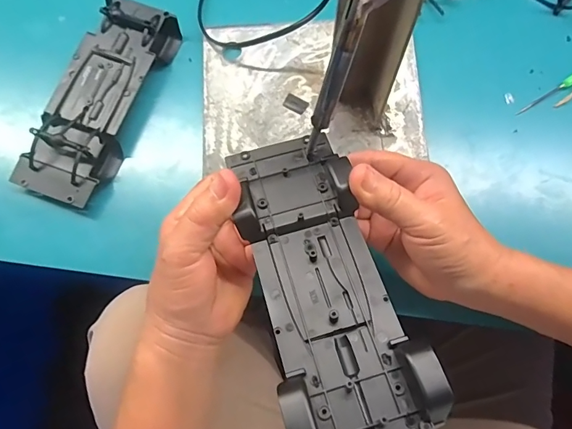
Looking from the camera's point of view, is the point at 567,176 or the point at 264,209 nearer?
the point at 264,209

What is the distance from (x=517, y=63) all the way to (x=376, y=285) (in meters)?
0.291

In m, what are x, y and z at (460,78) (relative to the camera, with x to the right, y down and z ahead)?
(0.162, -0.126, 0.391)

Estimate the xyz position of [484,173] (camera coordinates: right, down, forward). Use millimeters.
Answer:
(174, -36, 364)

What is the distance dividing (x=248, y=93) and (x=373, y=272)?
0.221m

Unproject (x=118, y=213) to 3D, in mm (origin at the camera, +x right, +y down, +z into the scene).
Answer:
(-145, 0, 374)

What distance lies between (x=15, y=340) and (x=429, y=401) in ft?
2.998

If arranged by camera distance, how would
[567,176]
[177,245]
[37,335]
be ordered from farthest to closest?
[37,335] > [567,176] > [177,245]

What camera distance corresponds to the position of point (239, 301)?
29.4 cm

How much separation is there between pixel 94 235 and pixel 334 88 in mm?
243

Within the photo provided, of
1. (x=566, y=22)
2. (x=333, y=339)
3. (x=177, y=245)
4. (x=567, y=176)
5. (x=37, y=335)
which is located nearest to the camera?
(x=333, y=339)

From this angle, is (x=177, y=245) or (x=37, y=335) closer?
(x=177, y=245)

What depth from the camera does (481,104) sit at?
0.386 metres

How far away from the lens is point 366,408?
20.9 centimetres

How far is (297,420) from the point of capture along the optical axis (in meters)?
0.192

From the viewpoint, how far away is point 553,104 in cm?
37.9

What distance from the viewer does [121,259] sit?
0.360m

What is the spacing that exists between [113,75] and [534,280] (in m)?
0.375

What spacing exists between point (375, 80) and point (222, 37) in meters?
0.154

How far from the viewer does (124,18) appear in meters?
0.393

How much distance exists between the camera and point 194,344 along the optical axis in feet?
0.912

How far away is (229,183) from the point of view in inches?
9.64
